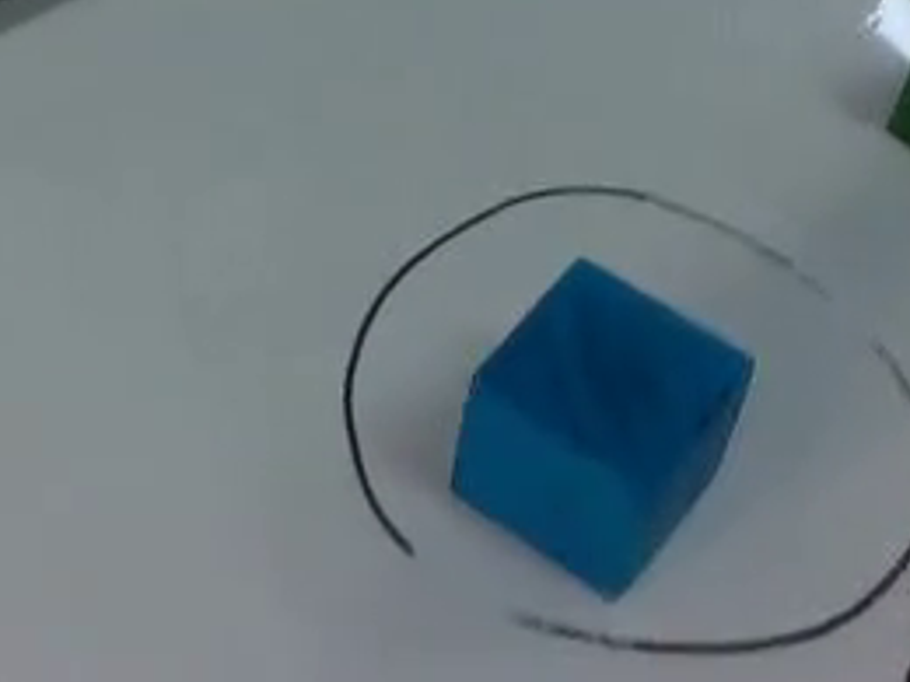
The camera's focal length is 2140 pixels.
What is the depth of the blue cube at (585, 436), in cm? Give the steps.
Physical size ≈ 6.7 cm
Edges: (517, 537), (672, 308)
Apparent size = √((672 - 517)² + (537 - 308)²) = 277 px
Depth = focal length · physical size / apparent size = 2140 · 6.7 / 277 = 51.8 cm
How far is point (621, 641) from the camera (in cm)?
51.1
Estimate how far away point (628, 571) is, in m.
0.51
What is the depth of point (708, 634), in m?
0.51
